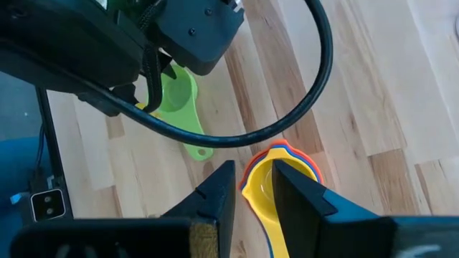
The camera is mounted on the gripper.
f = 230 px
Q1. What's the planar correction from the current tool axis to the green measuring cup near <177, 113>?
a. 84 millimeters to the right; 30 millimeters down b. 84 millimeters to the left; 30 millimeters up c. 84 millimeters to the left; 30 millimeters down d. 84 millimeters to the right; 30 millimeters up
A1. c

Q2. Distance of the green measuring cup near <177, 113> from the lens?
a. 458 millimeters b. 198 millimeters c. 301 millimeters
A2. c

